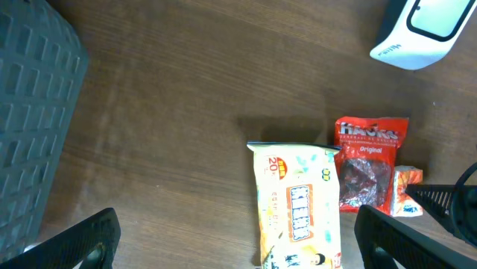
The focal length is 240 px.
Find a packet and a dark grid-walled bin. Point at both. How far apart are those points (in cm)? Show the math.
Packet: at (294, 167), depth ≈ 34.2 cm
Dark grid-walled bin: at (43, 57), depth ≈ 23.7 cm
Gap across the image ≈ 29.8 cm
Depth gap = 34.2 - 23.7 = 10.5 cm
Total distance = √(gap across the image² + depth gap²) = √(29.8² + 10.5²) = 31.6 cm
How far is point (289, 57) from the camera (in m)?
0.38
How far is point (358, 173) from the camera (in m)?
0.36
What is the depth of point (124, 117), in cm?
36.0
